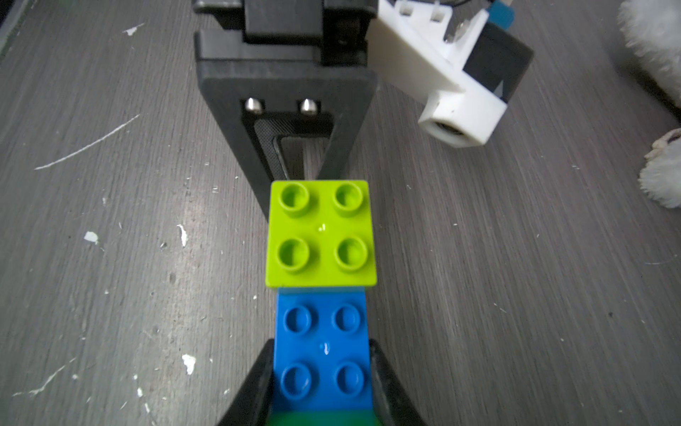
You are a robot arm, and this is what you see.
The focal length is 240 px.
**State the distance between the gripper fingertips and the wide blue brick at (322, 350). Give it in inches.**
0.9 inches

